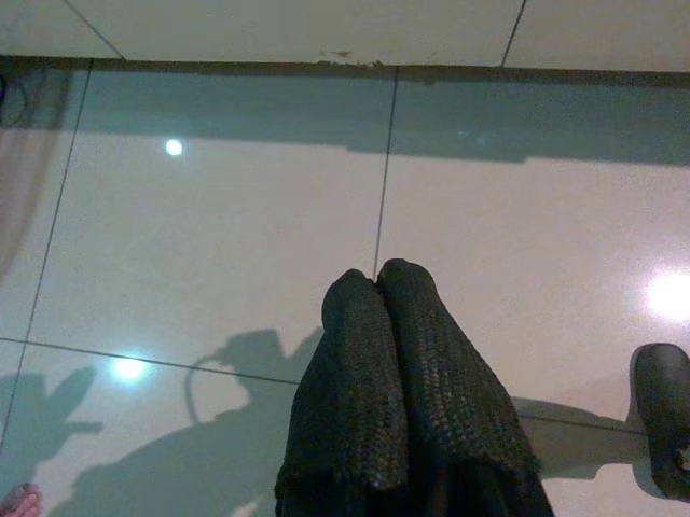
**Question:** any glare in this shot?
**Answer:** Yes, bright spots of light are reflecting off the shiny floor.

**Question:** How far is the floor tiles at pixel x=217, y=215 from me, looking through this camera? Reply in plain English.
**Answer:** In camera coordinates, the floor tiles at pixel x=217, y=215 have a depth of 69.8 centimetres.

**Question:** What's the depth of the surface at x=224, y=395 in this frame? Reply in plain English.
**Answer:** The distance from the camera to the surface at x=224, y=395 comes out to 64.6 centimetres.

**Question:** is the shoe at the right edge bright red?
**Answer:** No, it's dark, close to black.

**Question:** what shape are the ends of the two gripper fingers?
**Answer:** The tips are rounded.

